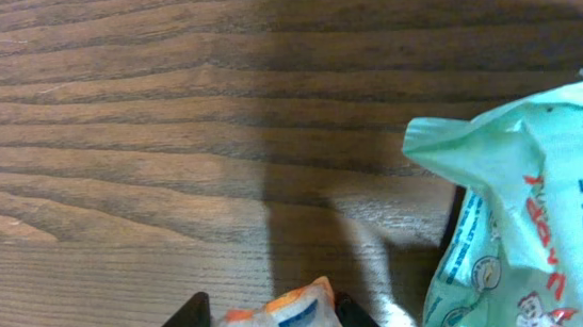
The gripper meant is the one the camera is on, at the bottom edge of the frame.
- How far must the end effector travel sideways and vertically to aim directly at the teal wrapper packet, in cm?
- Right: 7 cm, up: 1 cm.
